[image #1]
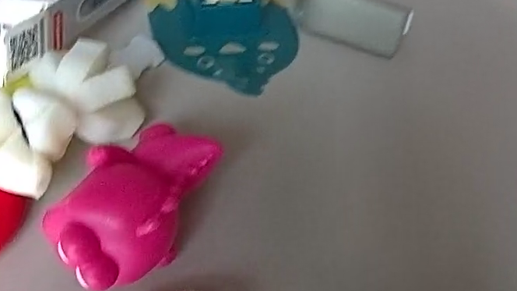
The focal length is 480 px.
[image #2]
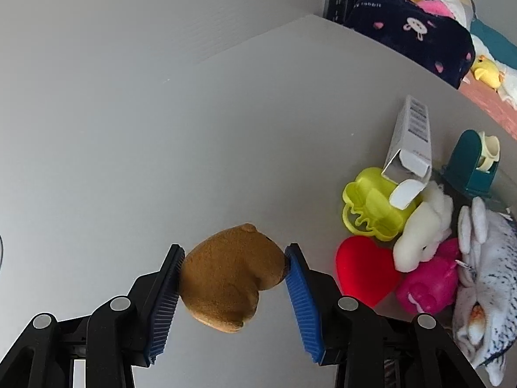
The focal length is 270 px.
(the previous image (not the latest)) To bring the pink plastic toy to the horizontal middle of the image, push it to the right.
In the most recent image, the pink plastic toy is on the right.
